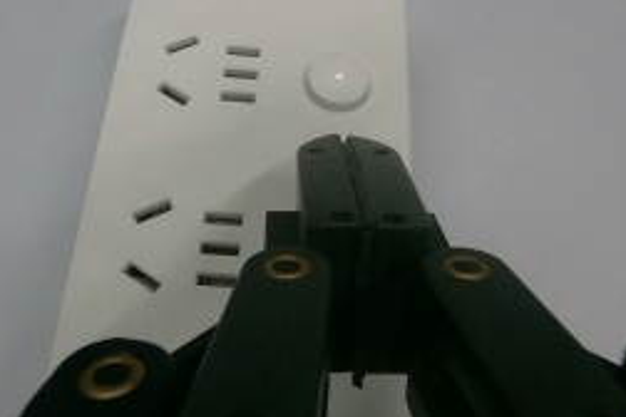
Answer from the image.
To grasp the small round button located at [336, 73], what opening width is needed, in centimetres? 1.4 centimetres
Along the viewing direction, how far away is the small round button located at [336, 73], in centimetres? 12.6 centimetres
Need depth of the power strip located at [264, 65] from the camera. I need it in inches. 5.0 inches
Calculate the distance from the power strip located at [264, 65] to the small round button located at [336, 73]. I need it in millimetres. 17 millimetres
